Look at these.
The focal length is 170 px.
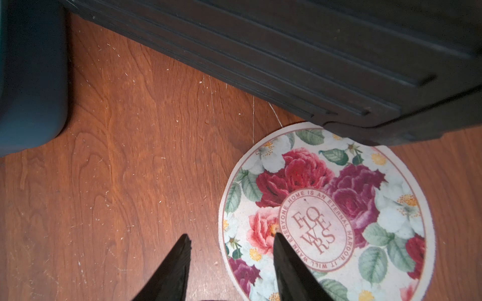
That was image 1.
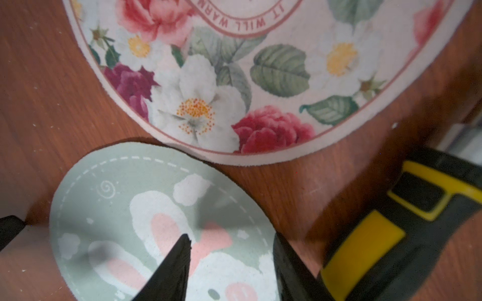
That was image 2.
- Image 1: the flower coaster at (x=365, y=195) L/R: right
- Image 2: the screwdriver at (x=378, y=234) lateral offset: 6.0 cm to the right
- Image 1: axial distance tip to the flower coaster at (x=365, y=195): 5.5 cm
